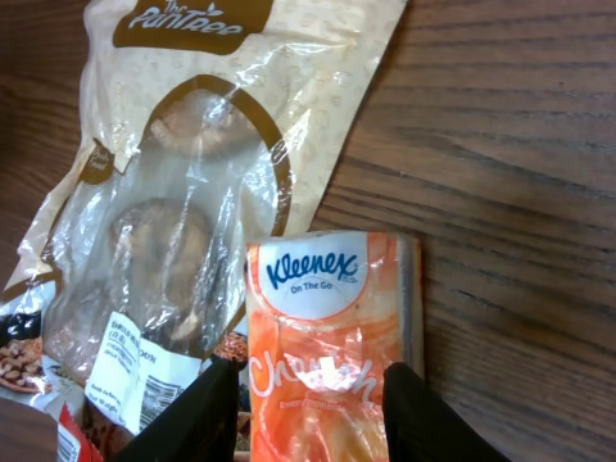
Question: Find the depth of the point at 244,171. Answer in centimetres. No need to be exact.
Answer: Depth: 15 centimetres.

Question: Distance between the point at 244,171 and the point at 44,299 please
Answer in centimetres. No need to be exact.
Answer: Best guess: 13 centimetres.

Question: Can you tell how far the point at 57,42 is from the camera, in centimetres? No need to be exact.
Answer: Depth: 23 centimetres.

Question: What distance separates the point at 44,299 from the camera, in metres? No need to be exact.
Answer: That's 0.20 metres.

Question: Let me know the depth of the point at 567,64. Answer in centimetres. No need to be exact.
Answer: Close to 12 centimetres.

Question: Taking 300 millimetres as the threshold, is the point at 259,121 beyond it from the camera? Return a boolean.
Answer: false

